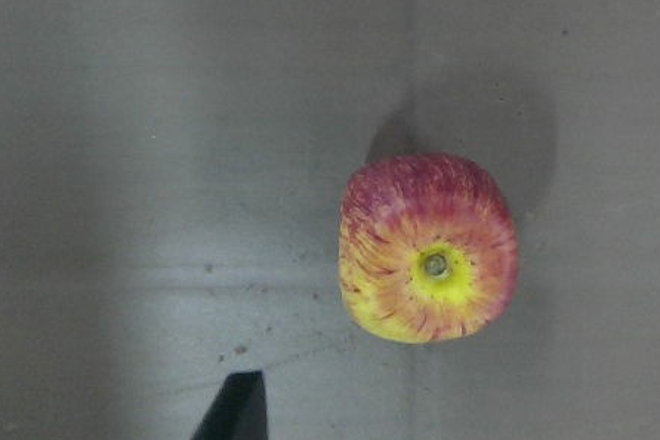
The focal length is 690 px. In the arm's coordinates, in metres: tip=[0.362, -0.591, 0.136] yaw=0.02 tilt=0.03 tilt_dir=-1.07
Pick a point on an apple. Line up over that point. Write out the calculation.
Apple: pixel (428, 249)
Going straight down, the gripper lands at: (453, 275)
Error right in the image ≈ -0.008 m
Error up in the image ≈ 0.010 m
Image right, in the arm's axes = (cos(yaw), sin(yaw)) = (cos(0.02), sin(0.02)) = (1.000, 0.020)
Image up, in the arm's axes = (-sin(yaw), cos(yaw)) = (-0.020, 1.000)
Move = error right × image right + error up × image up = -0.008 × (1.000, 0.020) + 0.010 × (-0.020, 1.000) = (-0.008, 0.010) m
Target = tip + move = (0.362, -0.591) + (-0.008, 0.010) = (0.354, -0.581) m
Length of the move = √((-0.008)² + 0.010²) = 0.013 m
Lined up to begin with (within 0.02 m)? 0.013 < 0.02, so yes
